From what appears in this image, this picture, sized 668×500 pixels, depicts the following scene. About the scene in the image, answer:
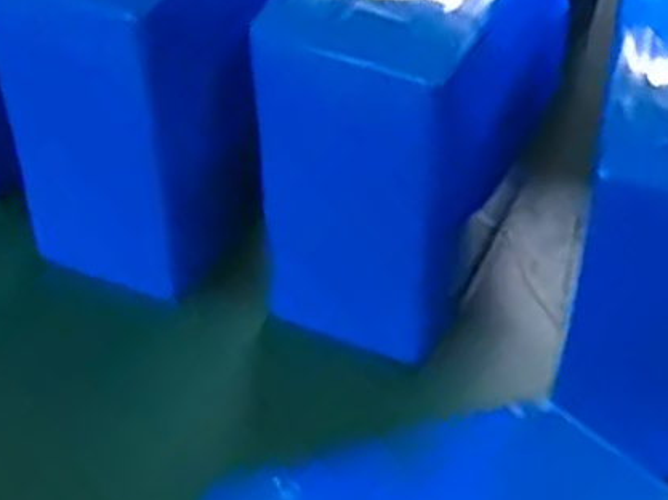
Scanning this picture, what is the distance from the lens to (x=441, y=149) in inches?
15.73

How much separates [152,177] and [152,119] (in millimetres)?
29

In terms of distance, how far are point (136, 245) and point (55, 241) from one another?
0.140 ft

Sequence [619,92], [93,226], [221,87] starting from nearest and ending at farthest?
[619,92], [221,87], [93,226]

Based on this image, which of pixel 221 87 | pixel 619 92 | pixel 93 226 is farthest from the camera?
pixel 93 226

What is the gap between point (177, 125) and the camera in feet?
1.464

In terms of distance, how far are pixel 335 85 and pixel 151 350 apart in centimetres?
18.3

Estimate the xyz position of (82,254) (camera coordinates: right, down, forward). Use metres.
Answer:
(-0.107, 0.002, 0.505)

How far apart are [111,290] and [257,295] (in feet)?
0.204

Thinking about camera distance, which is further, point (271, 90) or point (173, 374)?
point (173, 374)

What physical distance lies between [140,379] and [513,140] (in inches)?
8.22

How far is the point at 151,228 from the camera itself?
48.0 cm

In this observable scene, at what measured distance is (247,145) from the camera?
0.465 metres

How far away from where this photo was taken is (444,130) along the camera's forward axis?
39.2cm

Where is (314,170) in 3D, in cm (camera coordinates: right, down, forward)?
(-0.7, -2.9, 42.3)

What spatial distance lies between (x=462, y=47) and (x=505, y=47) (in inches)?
1.60

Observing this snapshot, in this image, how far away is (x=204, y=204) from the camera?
0.474m

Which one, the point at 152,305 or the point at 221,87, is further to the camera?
the point at 152,305

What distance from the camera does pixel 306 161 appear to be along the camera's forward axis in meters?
0.420

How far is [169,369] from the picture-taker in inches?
20.67

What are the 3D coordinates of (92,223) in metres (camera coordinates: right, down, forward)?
(-0.101, -0.011, 0.495)

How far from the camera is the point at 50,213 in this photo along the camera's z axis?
0.501 meters
